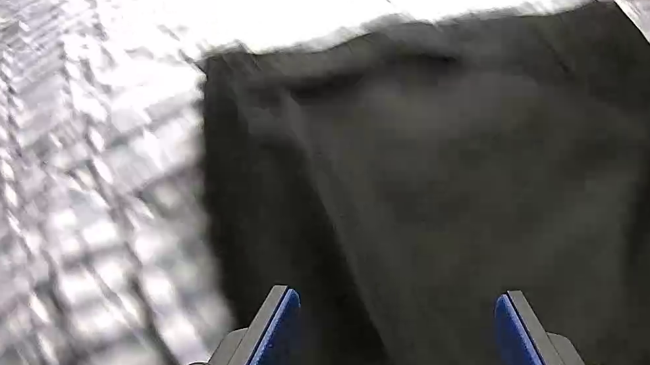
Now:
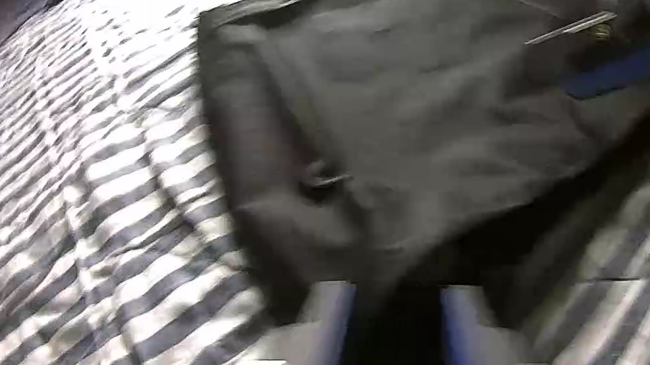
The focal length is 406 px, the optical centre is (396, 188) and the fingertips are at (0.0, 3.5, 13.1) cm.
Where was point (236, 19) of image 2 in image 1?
[262, 80]
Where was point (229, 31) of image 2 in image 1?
[251, 98]
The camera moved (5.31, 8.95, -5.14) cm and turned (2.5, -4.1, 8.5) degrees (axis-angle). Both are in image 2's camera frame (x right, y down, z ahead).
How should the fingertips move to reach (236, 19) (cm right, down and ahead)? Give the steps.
In image 1: (262, 80)
Lens distortion: too large to triangulate
Depth by eye ≈ 25.3 cm
Right of the camera ≈ -11.3 cm
Down from the camera ≈ -11.9 cm
From the fingertips = (right, down, depth) - fingertips = (-11.3, -11.9, 25.3) - (0.0, 3.5, 13.1) = (-11.3, -15.4, 12.2) cm
Between the fingers? no
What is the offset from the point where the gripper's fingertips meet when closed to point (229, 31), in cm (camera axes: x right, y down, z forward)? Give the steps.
In image 1: (251, 98)
Lens distortion: too large to triangulate
Depth by eye ≈ 24.8 cm
Right of the camera ≈ -11.5 cm
Down from the camera ≈ -10.8 cm
From the fingertips = (right, down, depth) - fingertips = (-11.5, -10.8, 24.8) - (0.0, 3.5, 13.1) = (-11.5, -14.3, 11.7) cm
Between the fingers? no
